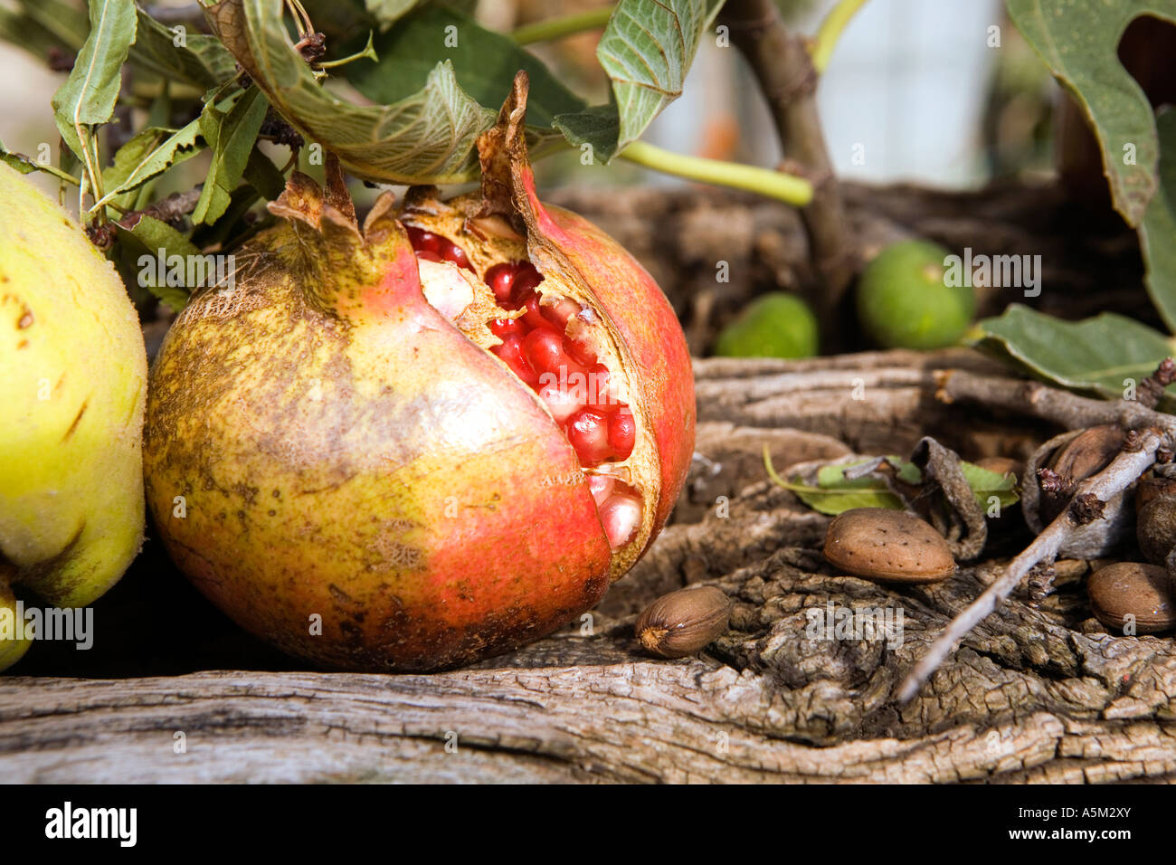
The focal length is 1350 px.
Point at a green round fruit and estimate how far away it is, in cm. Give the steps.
Pixel: (913, 298)
Edges: (866, 269), (963, 331)
Size in pixels = sqrt((963 - 866)^2 + (331 - 269)^2) = 115 px
True size: about 3.1 cm
Depth = focal length * true size / size in pixels = 1350 * 3.1 / 115 = 36.4 cm
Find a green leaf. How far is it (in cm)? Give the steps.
Pixel: (878, 492)
Edges: (782, 485), (1015, 482)
Size in pixels = sqrt((1015 - 782)^2 + (485 - 482)^2) = 233 px
True size: about 4.9 cm
Depth = focal length * true size / size in pixels = 1350 * 4.9 / 233 = 28.4 cm
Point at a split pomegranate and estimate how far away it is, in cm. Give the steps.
Pixel: (418, 420)
Edges: (159, 533), (671, 312)
Size in pixels = sqrt((671 - 159)^2 + (533 - 312)^2) = 558 px
True size: about 9.4 cm
Depth = focal length * true size / size in pixels = 1350 * 9.4 / 558 = 22.7 cm
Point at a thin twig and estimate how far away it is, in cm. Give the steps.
Pixel: (1038, 552)
Edges: (898, 691), (1169, 430)
Size in pixels = sqrt((1169 - 898)^2 + (691 - 430)^2) = 376 px
True size: about 6.6 cm
Depth = focal length * true size / size in pixels = 1350 * 6.6 / 376 = 23.7 cm
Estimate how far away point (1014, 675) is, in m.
0.23
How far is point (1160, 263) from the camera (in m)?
0.34
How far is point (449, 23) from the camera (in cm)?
32.2
